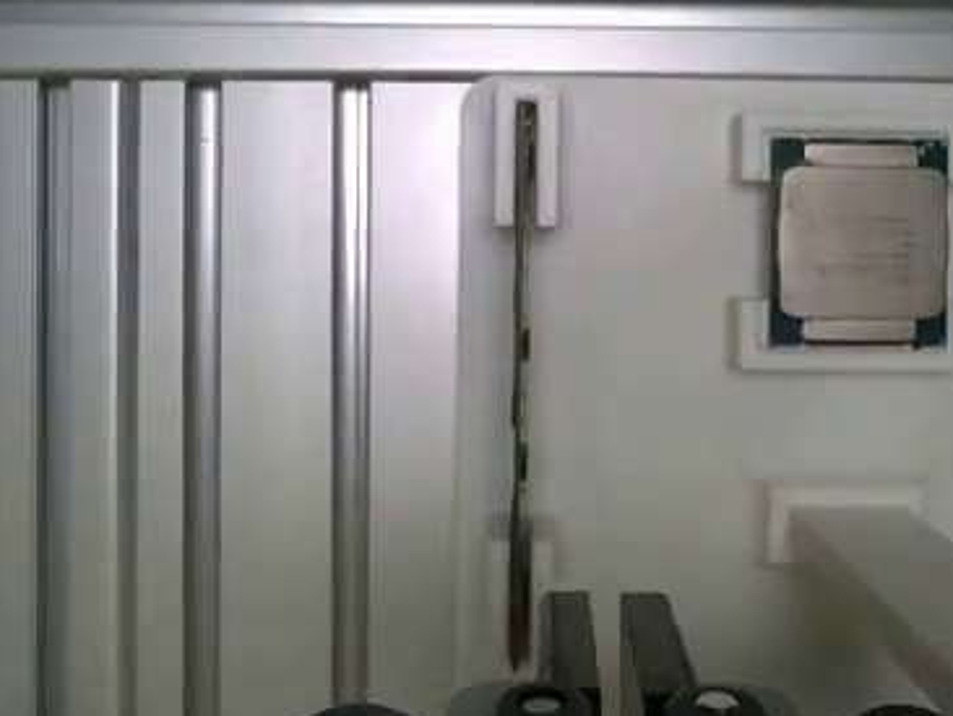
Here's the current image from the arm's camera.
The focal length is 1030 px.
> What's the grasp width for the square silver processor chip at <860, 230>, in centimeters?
Just about 4.2 centimeters.
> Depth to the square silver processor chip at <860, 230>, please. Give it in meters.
Its depth is about 0.255 meters.
